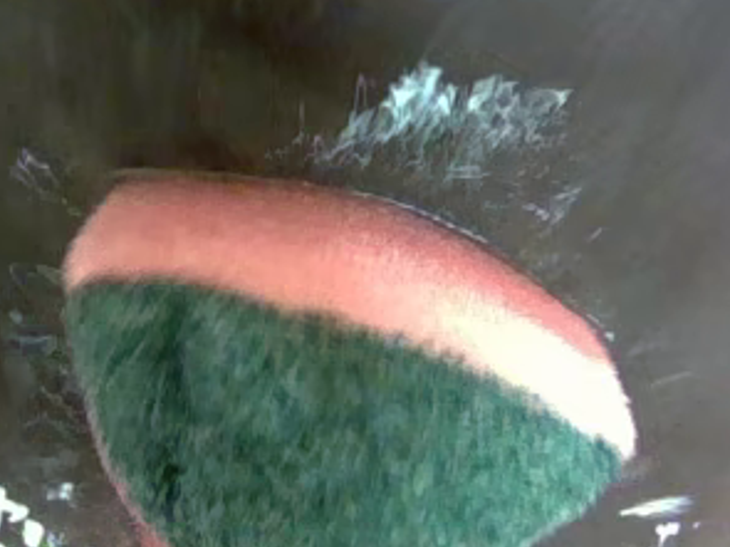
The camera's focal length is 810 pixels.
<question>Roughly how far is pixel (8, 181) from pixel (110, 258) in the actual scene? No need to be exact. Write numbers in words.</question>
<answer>Two centimetres.</answer>
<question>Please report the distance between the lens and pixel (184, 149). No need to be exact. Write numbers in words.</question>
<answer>Nine centimetres.</answer>
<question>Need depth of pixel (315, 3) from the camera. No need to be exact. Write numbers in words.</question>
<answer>Eight centimetres.</answer>
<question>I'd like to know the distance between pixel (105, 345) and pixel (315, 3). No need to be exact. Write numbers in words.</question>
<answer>Four centimetres.</answer>
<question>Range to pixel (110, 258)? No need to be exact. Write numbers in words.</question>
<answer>Seven centimetres.</answer>
